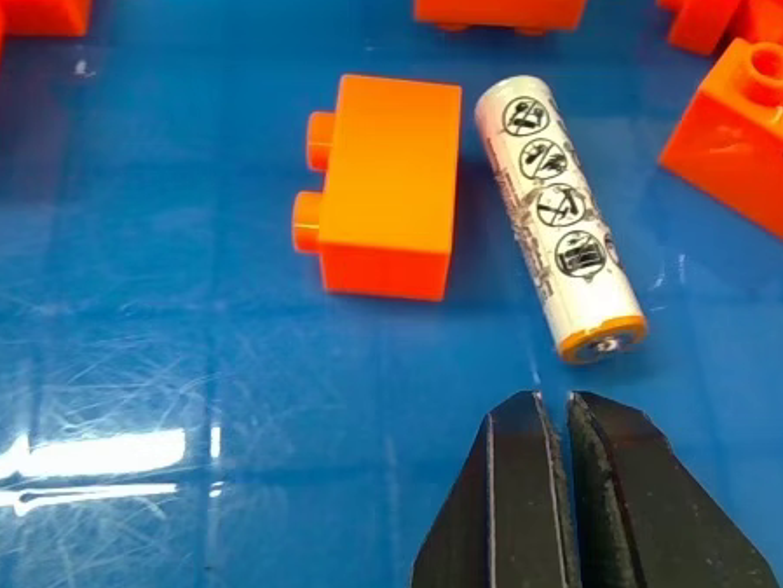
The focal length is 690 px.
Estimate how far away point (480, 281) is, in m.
0.125
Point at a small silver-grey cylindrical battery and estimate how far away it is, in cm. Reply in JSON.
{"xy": [558, 217], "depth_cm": 11.8}
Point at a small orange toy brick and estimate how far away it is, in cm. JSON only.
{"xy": [391, 208], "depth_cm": 11.0}
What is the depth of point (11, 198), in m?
0.123
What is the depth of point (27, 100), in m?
0.131
